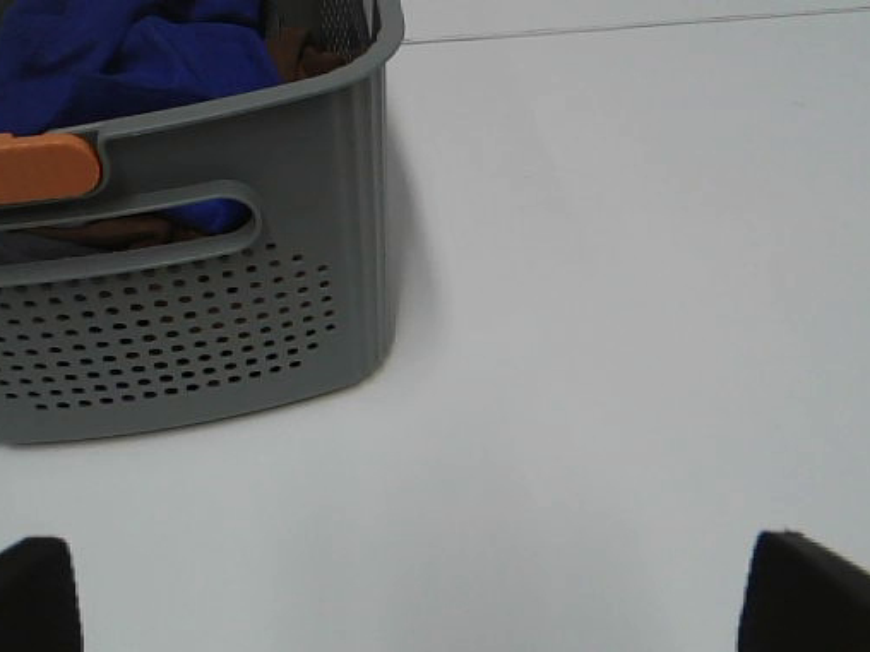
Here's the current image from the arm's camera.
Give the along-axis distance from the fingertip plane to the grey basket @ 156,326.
26.1 centimeters
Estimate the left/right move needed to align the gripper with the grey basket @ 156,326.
11.0 centimeters left
